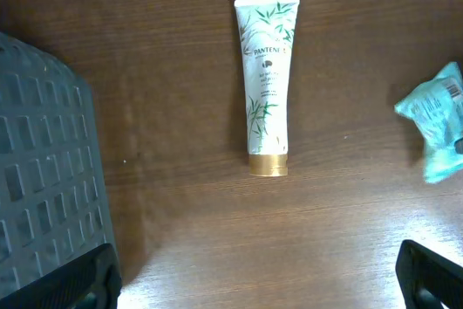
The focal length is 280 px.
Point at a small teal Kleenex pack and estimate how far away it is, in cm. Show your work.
Pixel: (438, 107)
Edges: (423, 83), (461, 168)
Span in pixels = sqrt((461 - 423)^2 + (168 - 83)^2) = 93 px
Physical span: about 11.7 cm
Distance = focal length * physical span / span in pixels = 280 * 11.7 / 93 = 35.2 cm
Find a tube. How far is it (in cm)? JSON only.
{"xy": [265, 16], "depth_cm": 33.2}
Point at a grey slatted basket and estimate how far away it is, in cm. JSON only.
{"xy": [44, 212], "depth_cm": 24.3}
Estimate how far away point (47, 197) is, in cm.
24.9
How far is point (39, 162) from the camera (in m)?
0.244
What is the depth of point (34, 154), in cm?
23.9
